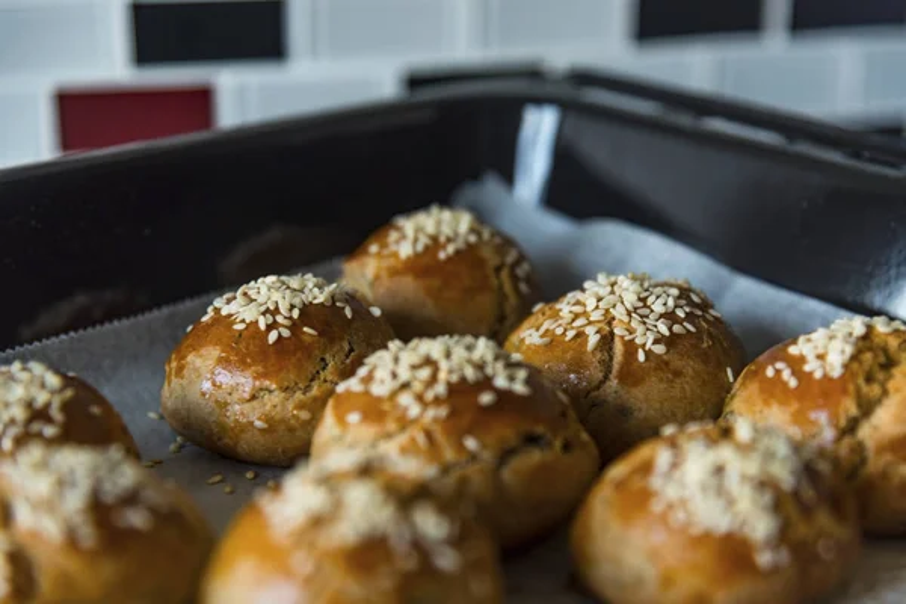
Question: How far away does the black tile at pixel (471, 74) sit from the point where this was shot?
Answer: 107.0 cm

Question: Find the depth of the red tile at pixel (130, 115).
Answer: 101.8 cm

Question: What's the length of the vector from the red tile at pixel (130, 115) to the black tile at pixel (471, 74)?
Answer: 20.3 cm

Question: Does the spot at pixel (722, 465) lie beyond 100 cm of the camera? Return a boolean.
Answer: false

